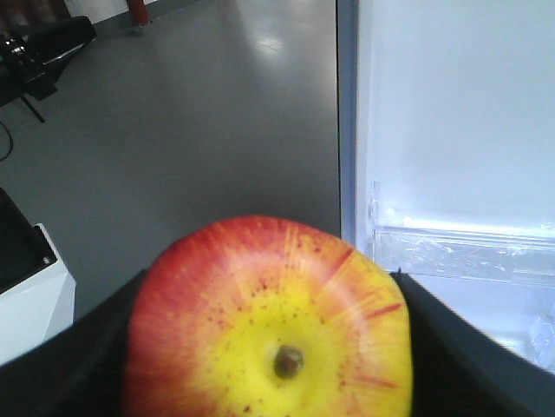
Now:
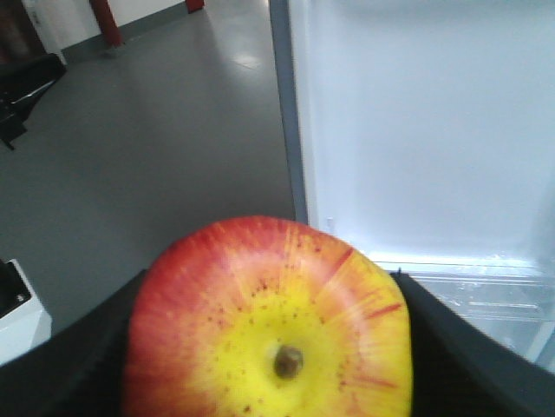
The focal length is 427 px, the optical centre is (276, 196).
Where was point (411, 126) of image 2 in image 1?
[470, 87]
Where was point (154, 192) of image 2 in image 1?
[179, 168]
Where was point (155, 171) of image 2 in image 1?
[180, 148]
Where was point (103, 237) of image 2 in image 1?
[129, 209]
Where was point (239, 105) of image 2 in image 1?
[265, 86]
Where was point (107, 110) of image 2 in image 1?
[134, 87]
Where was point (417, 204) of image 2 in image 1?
[466, 170]
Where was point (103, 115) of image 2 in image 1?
[129, 92]
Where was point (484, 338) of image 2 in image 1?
on the gripper
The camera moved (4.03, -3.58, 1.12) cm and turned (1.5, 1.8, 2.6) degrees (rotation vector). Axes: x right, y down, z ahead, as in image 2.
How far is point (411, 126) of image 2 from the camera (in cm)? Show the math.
In image 1: (470, 87)
Lens distortion: small
With the camera's turn undone = (470, 87) rotated by (-1.5, -1.8, -2.6) degrees = (448, 92)
Disparity in x = 448 − 411 = 37 px
Pixels from centre = 448 − 276 = 172 px
Depth = (focal length × move right − pixels from centre × move ahead) / disparity = (427 × 4.03 − 172 × 1.12) / 37 = (1720.81 − 192.64) / 37 = 1528.17 / 37 = 41.3 cm
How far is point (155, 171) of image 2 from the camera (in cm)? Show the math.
In image 1: (180, 148)
Lens distortion: small
With the camera's turn undone = (180, 148) rotated by (-1.5, -1.8, -2.6) degrees = (164, 164)
Disparity in x = 164 − 155 = 9 px, too small to triangulate
Depth by eye ≈ 202.4 cm
